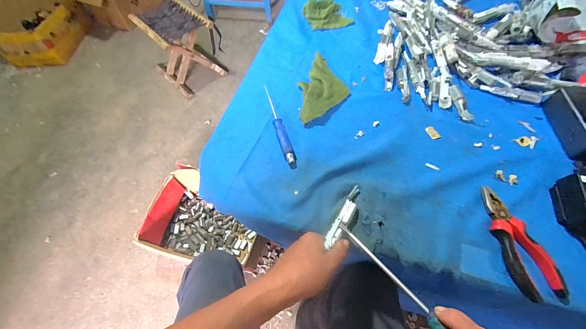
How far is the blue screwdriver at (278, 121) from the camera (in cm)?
46.2
